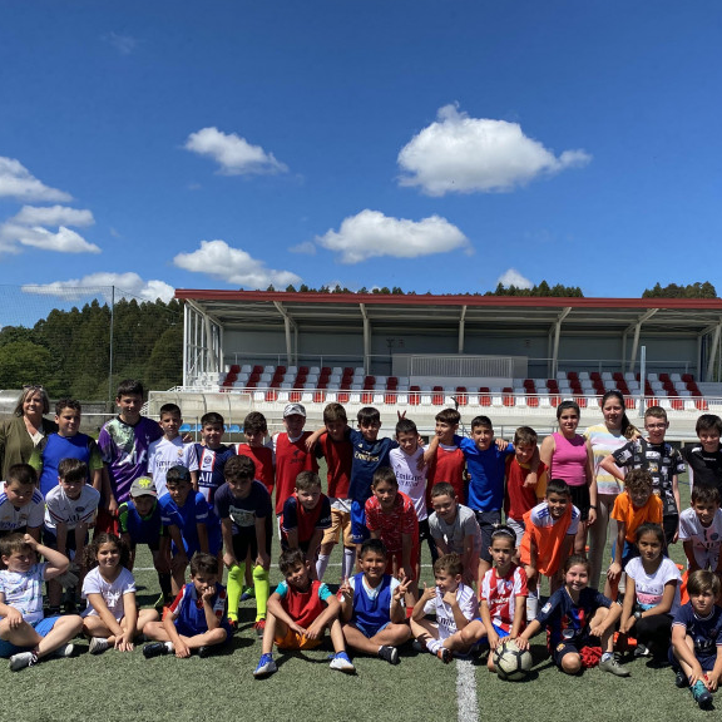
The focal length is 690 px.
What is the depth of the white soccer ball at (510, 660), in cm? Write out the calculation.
Edge pixels: (513, 639), (513, 681)
Real size: about 25.7 cm
Apparent size = 681 - 639 = 42 px
Depth = focal length * real size / apparent size = 690 * 25.7 / 42 = 422.2 cm
